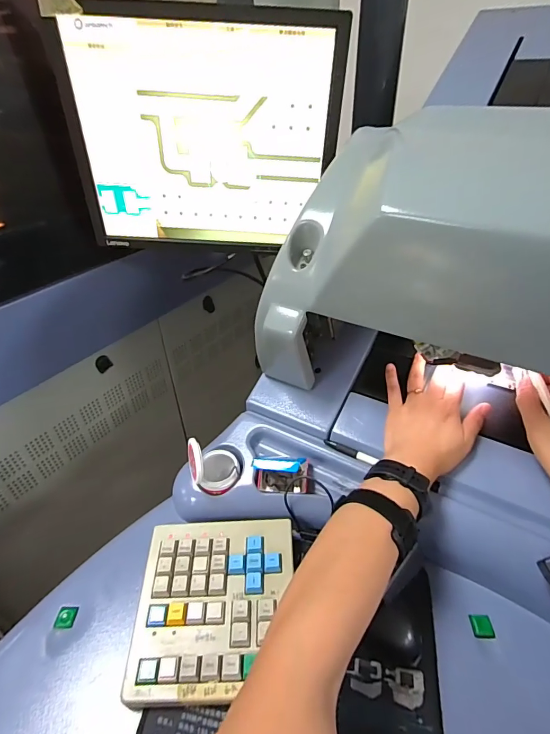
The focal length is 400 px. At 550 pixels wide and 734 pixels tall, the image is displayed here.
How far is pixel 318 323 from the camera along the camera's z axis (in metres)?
0.513

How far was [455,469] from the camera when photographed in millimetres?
435

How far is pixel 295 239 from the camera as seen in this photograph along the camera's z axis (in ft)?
1.427

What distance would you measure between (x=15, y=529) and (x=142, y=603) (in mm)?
593

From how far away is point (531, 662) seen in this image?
37.0cm

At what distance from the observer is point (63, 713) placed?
1.259 feet

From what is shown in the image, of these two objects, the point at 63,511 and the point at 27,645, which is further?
the point at 63,511

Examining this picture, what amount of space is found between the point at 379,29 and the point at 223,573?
1.173 metres

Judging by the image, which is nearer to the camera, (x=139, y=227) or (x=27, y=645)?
(x=27, y=645)

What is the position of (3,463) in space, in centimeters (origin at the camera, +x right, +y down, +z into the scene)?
(-52.1, 18.5, 76.1)

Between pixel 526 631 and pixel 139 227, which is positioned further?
pixel 139 227

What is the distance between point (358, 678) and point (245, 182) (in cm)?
61.9

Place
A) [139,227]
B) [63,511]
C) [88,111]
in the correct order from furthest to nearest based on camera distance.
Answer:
[63,511]
[139,227]
[88,111]

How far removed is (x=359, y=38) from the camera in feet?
3.137

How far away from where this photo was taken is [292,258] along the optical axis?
0.443 metres

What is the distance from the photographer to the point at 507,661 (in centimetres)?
37.4

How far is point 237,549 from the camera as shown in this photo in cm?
42.7

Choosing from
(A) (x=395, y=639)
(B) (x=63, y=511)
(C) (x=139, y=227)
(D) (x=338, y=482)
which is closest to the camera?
(A) (x=395, y=639)

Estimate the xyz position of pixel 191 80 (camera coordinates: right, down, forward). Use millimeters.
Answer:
(-108, -371, 512)

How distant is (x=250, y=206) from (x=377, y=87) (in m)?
0.662

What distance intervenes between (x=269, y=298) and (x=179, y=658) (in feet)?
1.198

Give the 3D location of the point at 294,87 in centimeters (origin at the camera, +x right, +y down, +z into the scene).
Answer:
(2.6, -36.5, 51.7)

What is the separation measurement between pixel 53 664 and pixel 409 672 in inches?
13.73
